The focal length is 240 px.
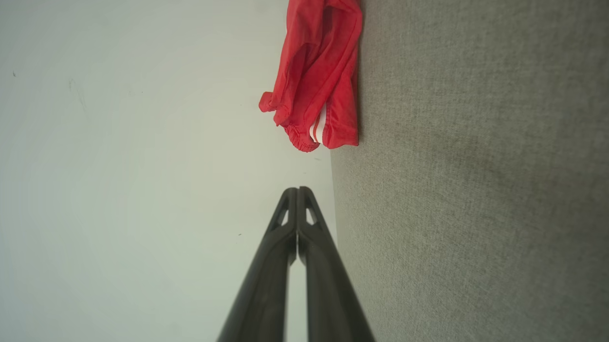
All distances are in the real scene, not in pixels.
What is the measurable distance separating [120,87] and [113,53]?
0.061m

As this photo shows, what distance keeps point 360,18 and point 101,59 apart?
50.0 centimetres

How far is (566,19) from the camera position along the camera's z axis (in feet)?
0.227

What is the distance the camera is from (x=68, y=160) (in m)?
0.498

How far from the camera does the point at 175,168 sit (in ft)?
1.765

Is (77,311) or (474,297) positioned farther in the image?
(77,311)

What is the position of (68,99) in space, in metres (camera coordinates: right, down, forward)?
(-0.462, -0.141, 0.451)

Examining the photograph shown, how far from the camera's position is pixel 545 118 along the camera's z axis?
0.081 meters

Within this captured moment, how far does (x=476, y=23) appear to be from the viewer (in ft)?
0.324

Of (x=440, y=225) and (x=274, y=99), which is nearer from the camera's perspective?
(x=440, y=225)

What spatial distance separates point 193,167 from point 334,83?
0.445 metres

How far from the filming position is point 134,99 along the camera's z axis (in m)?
0.467

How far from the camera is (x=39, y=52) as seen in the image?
0.413m

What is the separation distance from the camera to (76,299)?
2.058ft

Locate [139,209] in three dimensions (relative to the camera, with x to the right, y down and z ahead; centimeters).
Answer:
(-39.4, 9.3, 56.9)

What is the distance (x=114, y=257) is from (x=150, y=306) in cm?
17.7

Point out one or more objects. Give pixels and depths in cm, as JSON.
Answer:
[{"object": "garment", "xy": [321, 77], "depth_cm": 20.2}]

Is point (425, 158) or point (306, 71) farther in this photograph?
point (306, 71)
